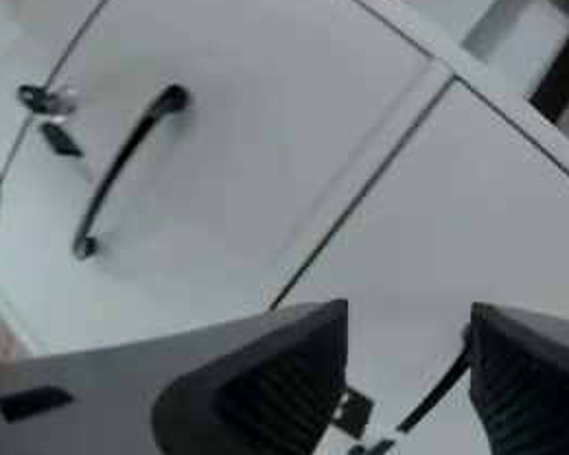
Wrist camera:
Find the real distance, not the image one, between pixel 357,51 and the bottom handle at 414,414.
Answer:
0.203 m.
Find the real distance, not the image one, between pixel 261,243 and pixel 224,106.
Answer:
0.070 m.
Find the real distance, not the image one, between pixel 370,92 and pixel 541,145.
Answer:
0.092 m.
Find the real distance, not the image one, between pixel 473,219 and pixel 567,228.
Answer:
0.055 m.
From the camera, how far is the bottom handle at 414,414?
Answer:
0.178 m.
